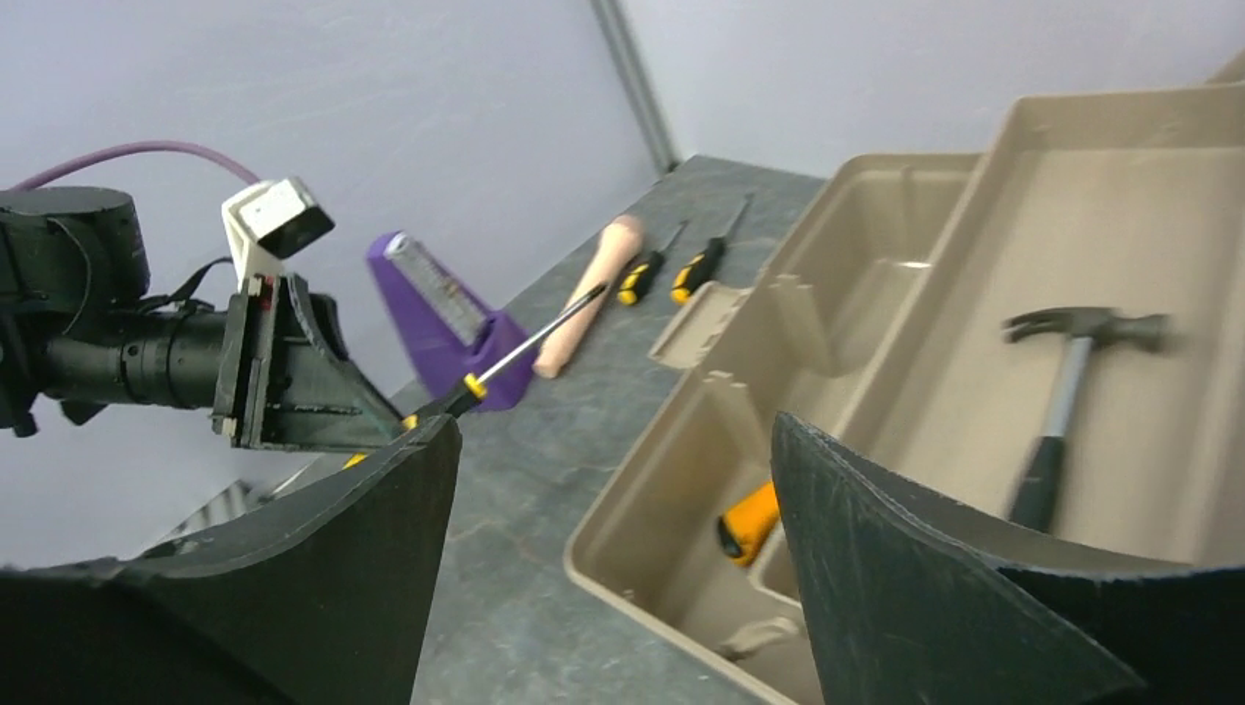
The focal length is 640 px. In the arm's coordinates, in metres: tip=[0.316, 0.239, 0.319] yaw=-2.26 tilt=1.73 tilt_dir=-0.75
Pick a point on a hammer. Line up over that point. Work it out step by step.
Hammer: at (1066, 395)
Spot straight below the gripper: (772, 703)
Offset right in the image ≈ 0.160 m
Offset up in the image ≈ 0.107 m
Image right, in the arm's axes = (cos(yaw), sin(yaw)) = (cos(-2.26), sin(-2.26)) = (-0.636, -0.772)
Image up, in the arm's axes = (-sin(yaw), cos(yaw)) = (0.772, -0.636)
Move = offset right × image right + offset up × image up = 0.160 × (-0.636, -0.772) + 0.107 × (0.772, -0.636) = (-0.019, -0.192) m
New position = tip + move = (0.316, 0.239) + (-0.019, -0.192) = (0.297, 0.047) m
Length of the move = √((-0.019)² + (-0.192)²) = 0.193 m
Lined up before moving (within 0.02 m)? 0.193 ≥ 0.02, so no
